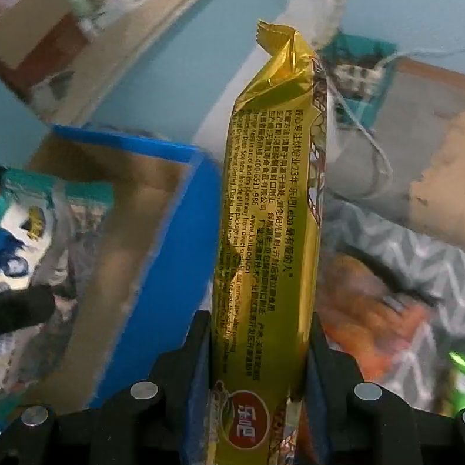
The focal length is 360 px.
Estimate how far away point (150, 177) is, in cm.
38.0
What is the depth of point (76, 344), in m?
0.361
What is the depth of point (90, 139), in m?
0.347
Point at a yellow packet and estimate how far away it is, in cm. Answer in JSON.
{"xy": [275, 156], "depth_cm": 9.9}
